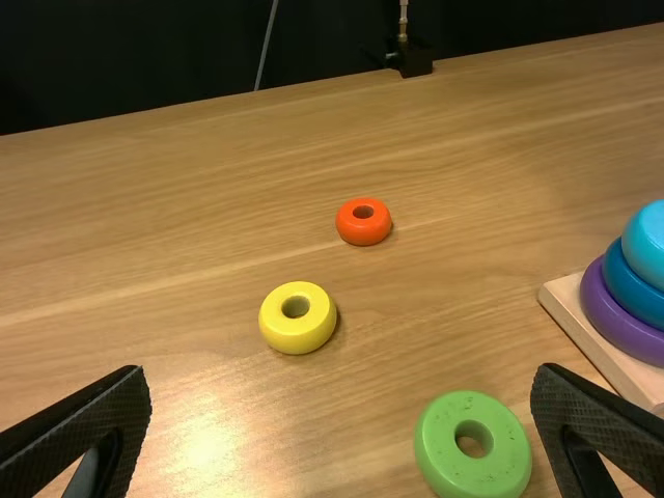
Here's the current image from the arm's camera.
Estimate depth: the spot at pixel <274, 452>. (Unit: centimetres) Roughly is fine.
about 21 cm

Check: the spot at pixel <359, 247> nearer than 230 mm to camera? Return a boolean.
false

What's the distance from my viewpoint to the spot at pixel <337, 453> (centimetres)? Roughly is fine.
about 20 cm

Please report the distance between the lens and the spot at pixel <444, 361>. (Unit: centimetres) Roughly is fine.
about 24 cm

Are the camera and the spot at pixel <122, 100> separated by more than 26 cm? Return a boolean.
true

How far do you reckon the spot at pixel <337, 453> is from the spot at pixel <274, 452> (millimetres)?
about 32 mm

